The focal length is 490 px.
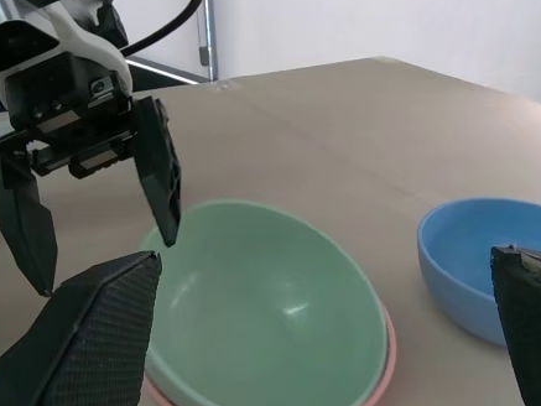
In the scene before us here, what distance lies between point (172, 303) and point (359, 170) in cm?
30.6

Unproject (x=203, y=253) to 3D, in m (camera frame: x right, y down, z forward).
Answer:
(-0.040, 0.030, 0.291)

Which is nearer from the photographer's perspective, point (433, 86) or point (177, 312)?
point (177, 312)

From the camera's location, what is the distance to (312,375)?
0.26m

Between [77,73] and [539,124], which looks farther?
[539,124]

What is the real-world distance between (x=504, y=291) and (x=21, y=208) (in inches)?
8.06

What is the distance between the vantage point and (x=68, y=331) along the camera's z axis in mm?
66

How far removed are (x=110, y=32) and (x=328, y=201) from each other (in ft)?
0.86

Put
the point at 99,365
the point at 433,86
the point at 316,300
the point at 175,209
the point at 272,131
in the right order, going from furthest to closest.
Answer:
the point at 433,86 > the point at 272,131 > the point at 316,300 > the point at 175,209 > the point at 99,365

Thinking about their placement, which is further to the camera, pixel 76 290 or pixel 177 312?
pixel 177 312

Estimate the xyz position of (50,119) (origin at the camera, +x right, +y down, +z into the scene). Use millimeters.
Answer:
(-103, -39, 229)

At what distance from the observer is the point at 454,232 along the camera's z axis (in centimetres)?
36.0

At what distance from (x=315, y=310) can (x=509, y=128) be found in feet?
1.66

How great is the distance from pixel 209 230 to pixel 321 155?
0.29m

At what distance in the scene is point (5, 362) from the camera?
6.2cm

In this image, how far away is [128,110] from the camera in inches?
9.90

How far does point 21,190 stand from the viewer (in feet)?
0.75

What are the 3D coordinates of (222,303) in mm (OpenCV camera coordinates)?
(-29, 62, 296)

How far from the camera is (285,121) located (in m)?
0.65

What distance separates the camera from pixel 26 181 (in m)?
0.23

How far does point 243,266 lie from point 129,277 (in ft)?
0.72

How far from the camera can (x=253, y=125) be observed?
638 mm

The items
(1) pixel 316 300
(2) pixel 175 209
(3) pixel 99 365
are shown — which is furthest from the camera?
(1) pixel 316 300
